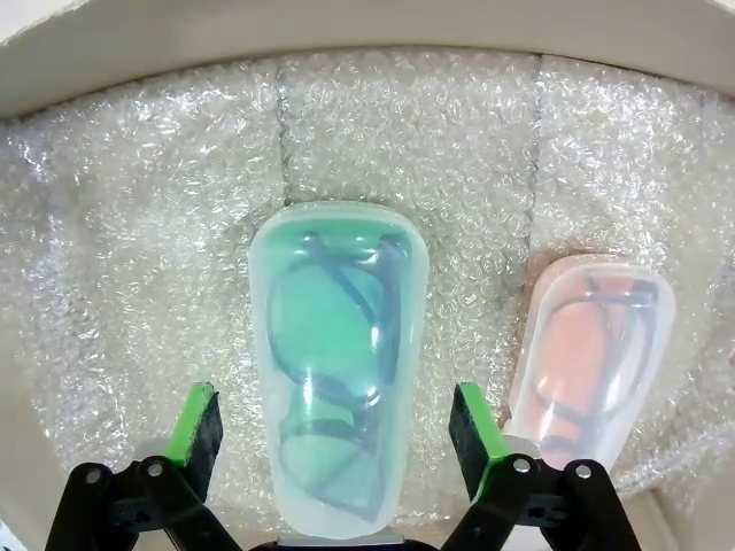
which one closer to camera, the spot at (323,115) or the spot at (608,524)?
The spot at (608,524).
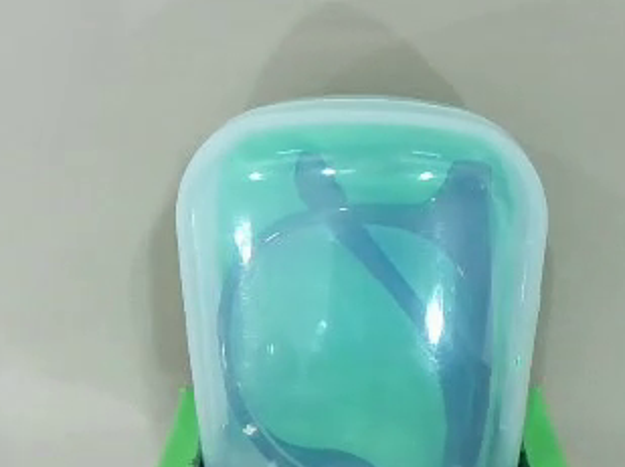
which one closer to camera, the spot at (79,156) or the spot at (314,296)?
The spot at (314,296).
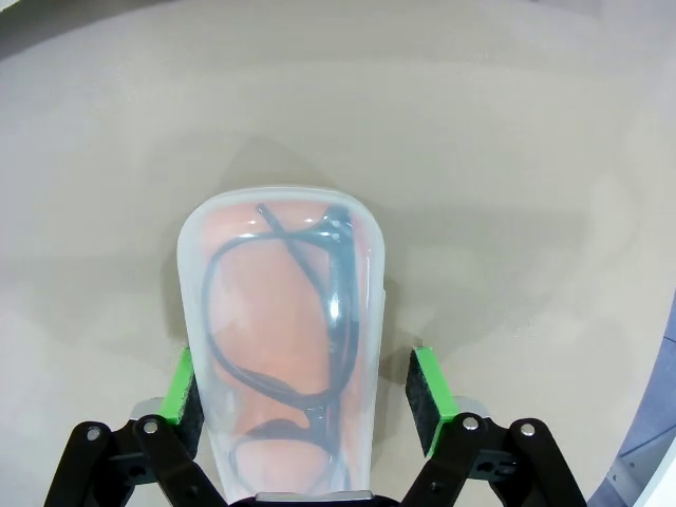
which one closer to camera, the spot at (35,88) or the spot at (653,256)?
The spot at (35,88).
